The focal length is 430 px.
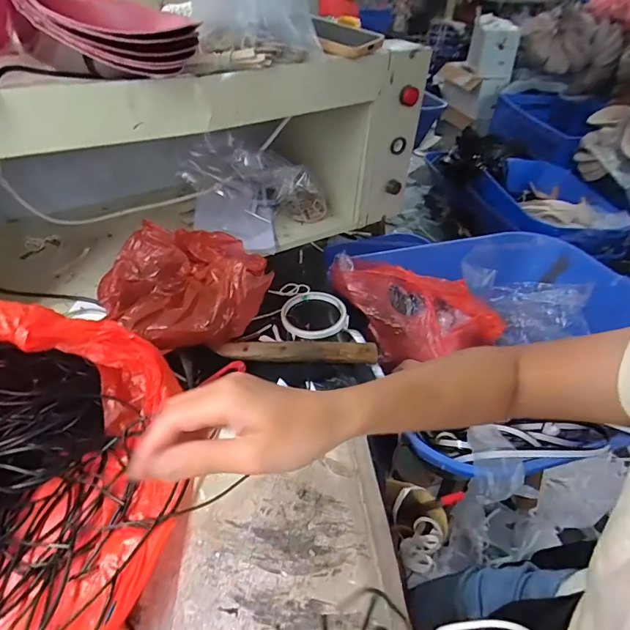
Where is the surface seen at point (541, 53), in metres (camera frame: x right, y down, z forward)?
(1.143, -1.316, 2.173)

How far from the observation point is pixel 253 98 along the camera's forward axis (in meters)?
0.509

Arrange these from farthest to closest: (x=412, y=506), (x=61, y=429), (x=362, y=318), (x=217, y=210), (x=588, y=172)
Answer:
(x=588, y=172)
(x=362, y=318)
(x=217, y=210)
(x=412, y=506)
(x=61, y=429)

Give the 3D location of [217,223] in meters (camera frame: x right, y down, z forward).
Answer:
(-0.155, -0.144, 0.682)

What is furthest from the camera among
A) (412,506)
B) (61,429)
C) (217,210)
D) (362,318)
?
(362,318)

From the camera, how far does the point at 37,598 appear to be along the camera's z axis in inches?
11.71

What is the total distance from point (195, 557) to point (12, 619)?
0.397 feet

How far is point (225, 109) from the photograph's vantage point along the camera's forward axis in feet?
1.675

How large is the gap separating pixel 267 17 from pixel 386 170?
0.286 metres

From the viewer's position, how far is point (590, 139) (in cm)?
180.2

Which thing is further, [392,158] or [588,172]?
[588,172]

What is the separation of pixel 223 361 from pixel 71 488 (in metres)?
0.191

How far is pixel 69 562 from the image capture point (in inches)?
12.28

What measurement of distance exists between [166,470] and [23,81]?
406mm

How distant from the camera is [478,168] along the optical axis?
181.1 cm

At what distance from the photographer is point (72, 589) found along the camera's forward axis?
0.306 m

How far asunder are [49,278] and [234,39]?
15.95 inches

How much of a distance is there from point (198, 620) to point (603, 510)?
3.667 ft

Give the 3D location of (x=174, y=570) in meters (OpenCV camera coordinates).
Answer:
(-0.104, 0.188, 0.318)

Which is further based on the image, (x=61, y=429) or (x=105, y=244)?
(x=105, y=244)

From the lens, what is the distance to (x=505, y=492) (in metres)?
0.499

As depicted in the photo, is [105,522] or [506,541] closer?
[105,522]

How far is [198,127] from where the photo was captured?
515 mm
